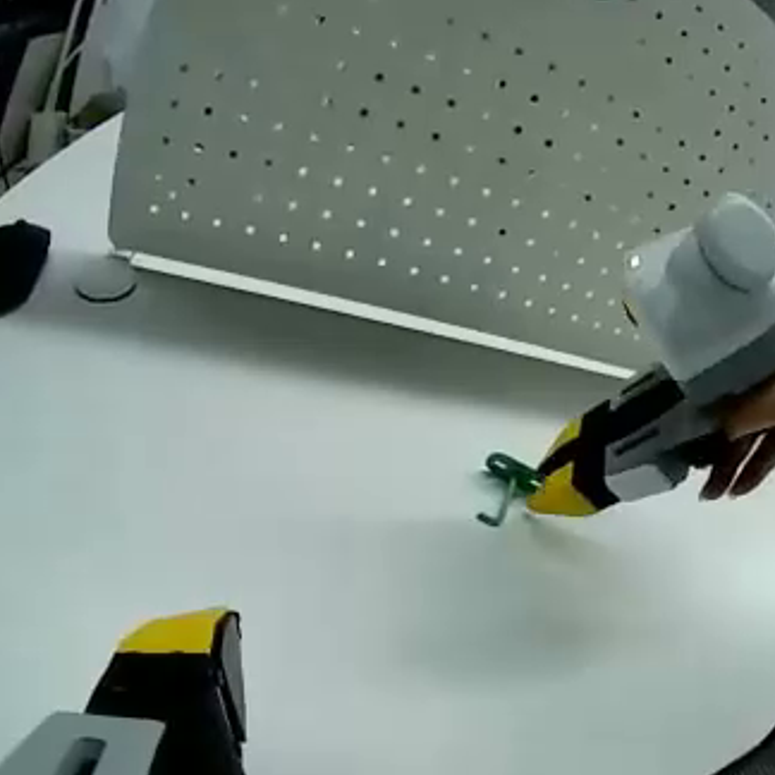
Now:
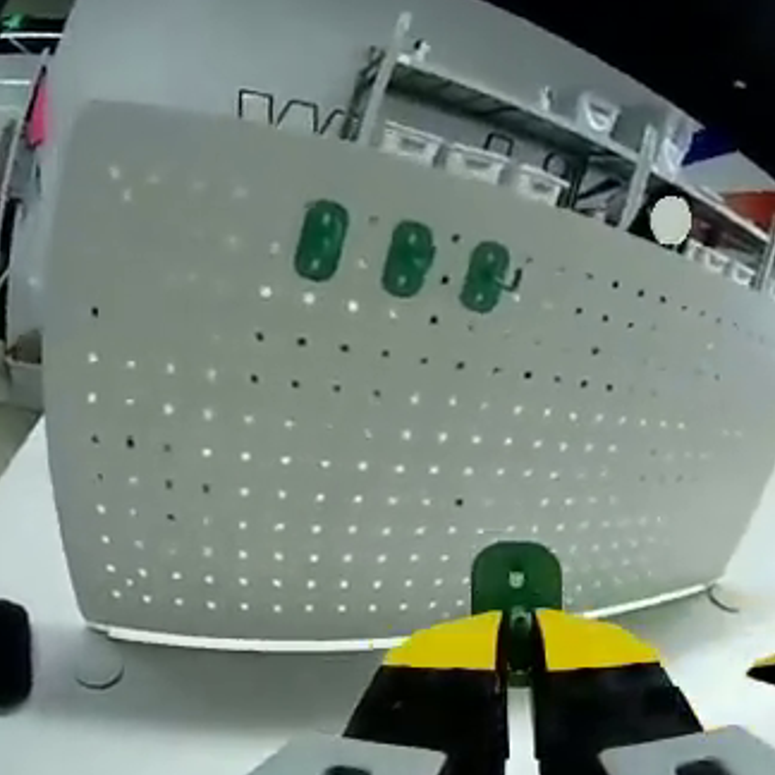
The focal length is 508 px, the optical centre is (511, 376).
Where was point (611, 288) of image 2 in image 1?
[715, 26]
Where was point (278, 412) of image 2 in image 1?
[388, 28]
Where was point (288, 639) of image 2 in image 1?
[317, 294]
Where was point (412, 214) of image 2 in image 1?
out of view
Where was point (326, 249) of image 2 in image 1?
out of view
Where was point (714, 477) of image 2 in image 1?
hidden
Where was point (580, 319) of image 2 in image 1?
[682, 40]
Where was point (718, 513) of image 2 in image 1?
hidden
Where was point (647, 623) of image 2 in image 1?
hidden
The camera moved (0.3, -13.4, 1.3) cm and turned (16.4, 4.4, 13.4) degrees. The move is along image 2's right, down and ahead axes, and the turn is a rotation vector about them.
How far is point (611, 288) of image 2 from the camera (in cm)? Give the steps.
Match in image 1: (715, 26)
Lens distortion: too large to triangulate
Estimated depth ~ 36.0 cm
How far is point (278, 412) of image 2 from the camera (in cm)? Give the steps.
Match in image 1: (388, 28)
Lens distortion: too large to triangulate
Estimated depth ~ 28.2 cm
